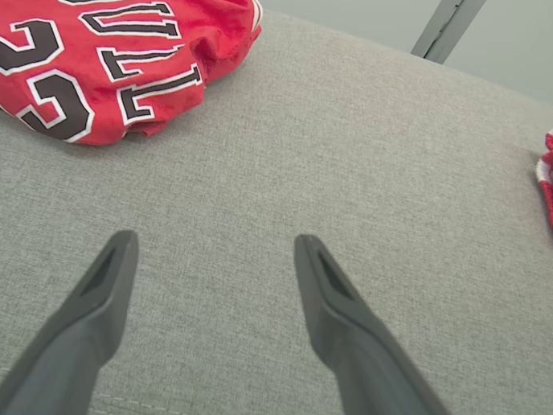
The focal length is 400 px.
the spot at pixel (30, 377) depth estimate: 0.057 m
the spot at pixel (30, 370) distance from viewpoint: 0.058 m
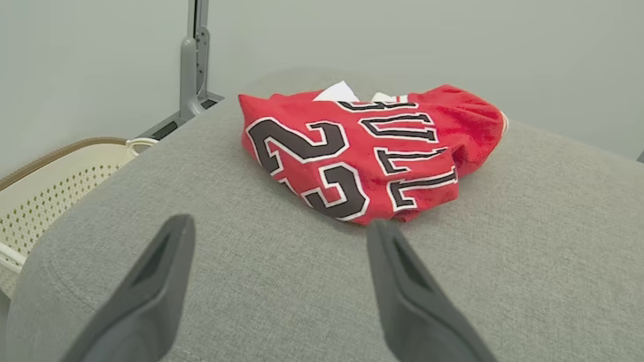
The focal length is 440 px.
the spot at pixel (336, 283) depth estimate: 0.278 m
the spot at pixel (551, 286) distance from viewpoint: 0.312 m
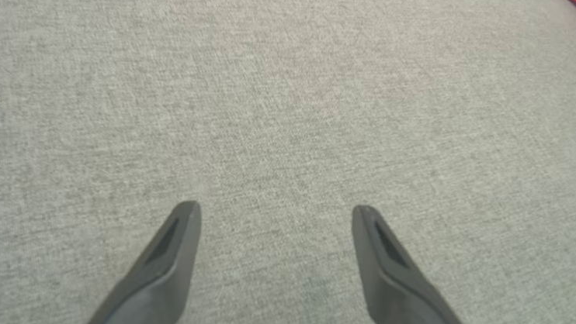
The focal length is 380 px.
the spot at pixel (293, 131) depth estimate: 0.153 m
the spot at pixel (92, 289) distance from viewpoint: 0.098 m
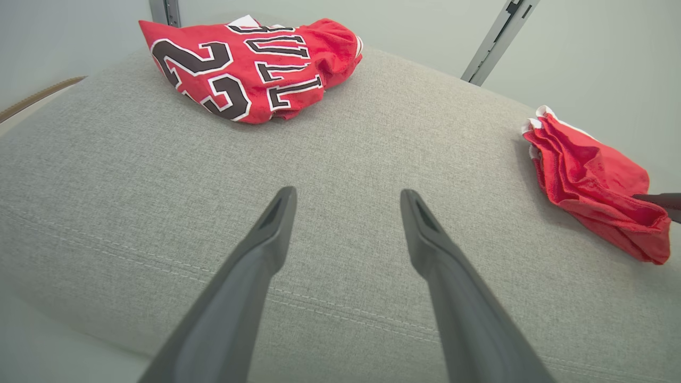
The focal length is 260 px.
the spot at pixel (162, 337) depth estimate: 0.207 m
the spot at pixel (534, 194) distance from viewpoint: 0.290 m
